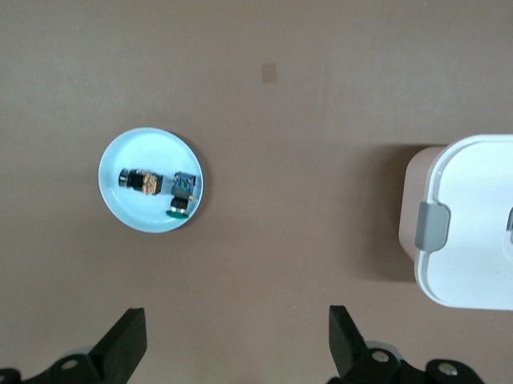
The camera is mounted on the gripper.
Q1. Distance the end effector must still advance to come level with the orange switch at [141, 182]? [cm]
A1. 36.9

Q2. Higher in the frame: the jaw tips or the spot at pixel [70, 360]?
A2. the jaw tips

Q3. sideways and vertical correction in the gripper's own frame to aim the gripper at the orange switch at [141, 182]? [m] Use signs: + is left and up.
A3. [0.191, 0.052]

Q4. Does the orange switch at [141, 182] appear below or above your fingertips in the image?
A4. above

